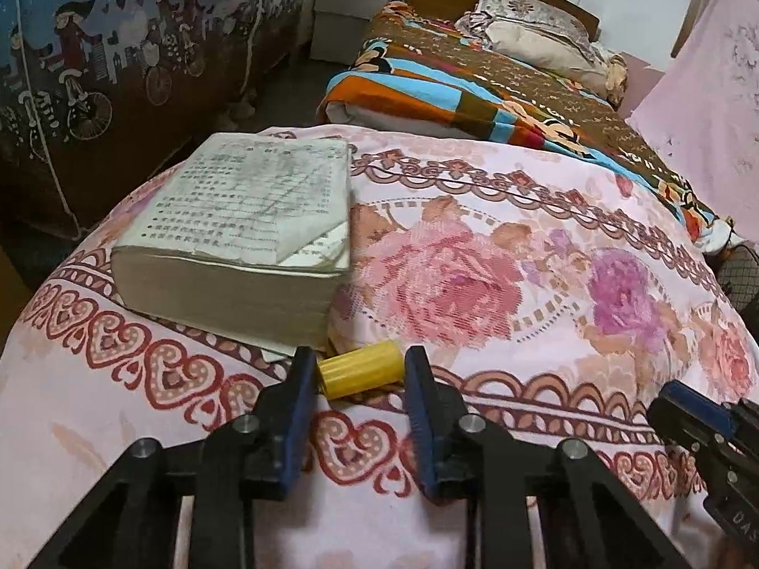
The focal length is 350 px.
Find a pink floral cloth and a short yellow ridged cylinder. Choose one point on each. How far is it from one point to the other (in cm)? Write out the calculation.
Pink floral cloth: at (504, 229), depth ≈ 18.9 cm
Short yellow ridged cylinder: at (359, 376), depth ≈ 11.2 cm
Offset across the image ≈ 10.4 cm
Depth offset = 18.9 − 11.2 = 7.7 cm
Total distance = √(offset across the image² + depth offset²) = √(10.4² + 7.7²) = 12.9 cm
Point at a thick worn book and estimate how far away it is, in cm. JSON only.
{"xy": [245, 240], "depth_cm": 11.6}
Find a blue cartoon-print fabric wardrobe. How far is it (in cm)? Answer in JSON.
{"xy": [110, 26], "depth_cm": 35.6}
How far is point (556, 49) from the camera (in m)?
1.383
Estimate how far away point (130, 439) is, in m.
0.085
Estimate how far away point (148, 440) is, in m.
0.067
